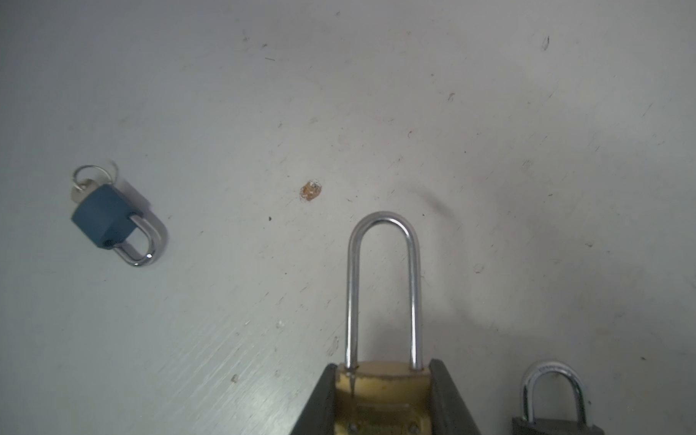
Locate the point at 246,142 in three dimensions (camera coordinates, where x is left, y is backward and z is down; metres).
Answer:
(0.059, -0.164, -0.041)

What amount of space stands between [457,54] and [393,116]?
56 millimetres

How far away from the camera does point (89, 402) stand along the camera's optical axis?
0.438 feet

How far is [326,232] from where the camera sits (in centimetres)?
13.7

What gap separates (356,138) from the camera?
0.152 metres

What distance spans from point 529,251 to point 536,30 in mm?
132

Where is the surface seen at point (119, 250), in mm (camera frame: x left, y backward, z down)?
(122, -152, 18)

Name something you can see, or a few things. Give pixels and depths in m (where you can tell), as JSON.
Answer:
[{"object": "grey padlock", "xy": [555, 434], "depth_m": 0.084}, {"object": "brass padlock", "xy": [382, 399]}, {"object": "long shackle", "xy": [351, 295]}]

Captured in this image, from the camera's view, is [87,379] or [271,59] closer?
[87,379]

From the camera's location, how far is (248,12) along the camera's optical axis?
0.648ft

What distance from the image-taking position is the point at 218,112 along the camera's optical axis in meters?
0.175

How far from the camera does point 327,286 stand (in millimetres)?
128

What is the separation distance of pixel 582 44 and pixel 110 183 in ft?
0.959

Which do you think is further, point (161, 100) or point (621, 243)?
point (161, 100)

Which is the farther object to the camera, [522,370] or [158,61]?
[158,61]

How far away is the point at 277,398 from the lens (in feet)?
0.385

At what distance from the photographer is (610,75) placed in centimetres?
13.6

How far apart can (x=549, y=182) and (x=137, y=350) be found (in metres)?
0.225
